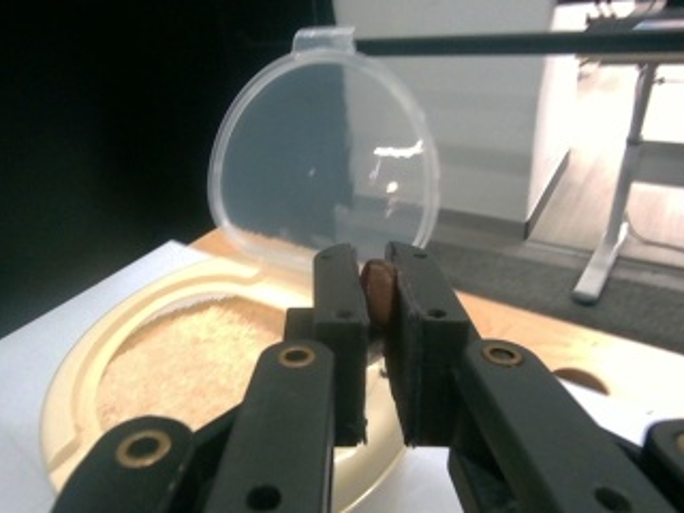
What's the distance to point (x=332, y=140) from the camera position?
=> 27.4 cm
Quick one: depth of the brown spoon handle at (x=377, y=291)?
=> 9.7 cm
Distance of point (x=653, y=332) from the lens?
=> 130.4 cm
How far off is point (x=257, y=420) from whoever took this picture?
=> 5.8 cm
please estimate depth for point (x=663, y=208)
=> 186.0 cm
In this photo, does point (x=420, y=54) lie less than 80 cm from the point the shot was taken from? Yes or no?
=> no
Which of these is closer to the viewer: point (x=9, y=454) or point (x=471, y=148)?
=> point (x=9, y=454)
